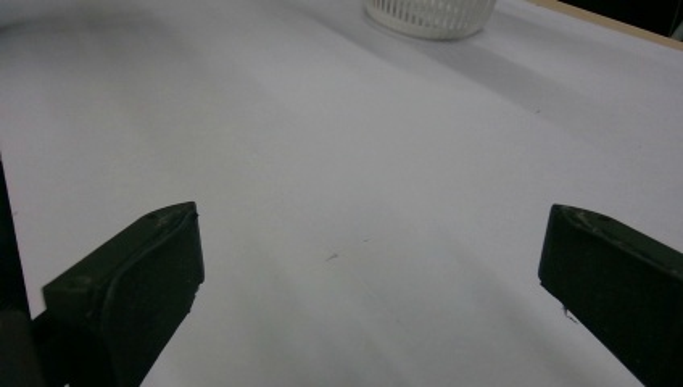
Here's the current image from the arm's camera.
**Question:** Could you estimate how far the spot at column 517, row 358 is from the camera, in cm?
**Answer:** 13.9

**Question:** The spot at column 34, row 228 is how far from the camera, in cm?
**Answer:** 17.5

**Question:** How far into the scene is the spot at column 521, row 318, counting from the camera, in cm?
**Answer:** 15.0

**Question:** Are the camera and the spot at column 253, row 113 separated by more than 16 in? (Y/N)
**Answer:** N.

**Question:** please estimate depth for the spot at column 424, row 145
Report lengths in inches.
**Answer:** 8.8

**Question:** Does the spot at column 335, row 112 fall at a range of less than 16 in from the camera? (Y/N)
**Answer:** Y.

